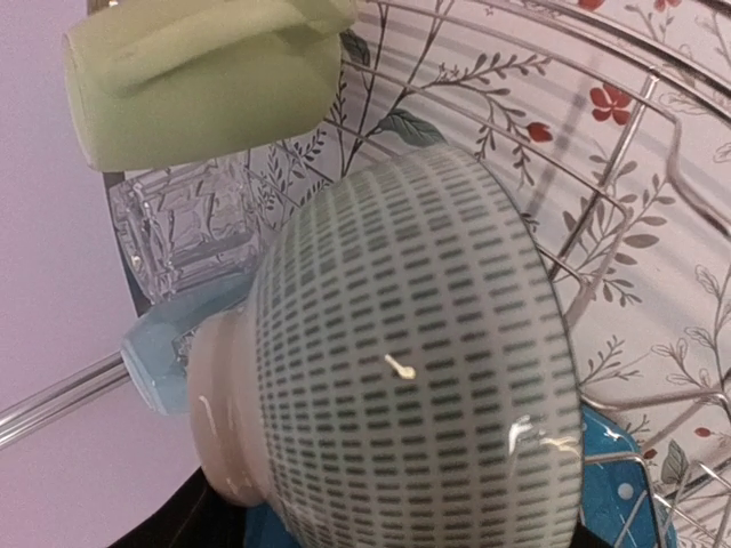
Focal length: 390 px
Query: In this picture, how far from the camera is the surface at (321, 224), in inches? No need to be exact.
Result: approximately 3 inches
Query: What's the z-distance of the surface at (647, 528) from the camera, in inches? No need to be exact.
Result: approximately 4 inches
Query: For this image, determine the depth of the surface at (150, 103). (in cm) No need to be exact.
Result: approximately 11 centimeters
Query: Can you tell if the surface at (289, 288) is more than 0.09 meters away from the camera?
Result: no
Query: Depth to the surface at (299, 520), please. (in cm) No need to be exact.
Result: approximately 6 centimeters
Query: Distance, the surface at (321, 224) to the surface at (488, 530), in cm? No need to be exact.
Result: approximately 6 centimeters
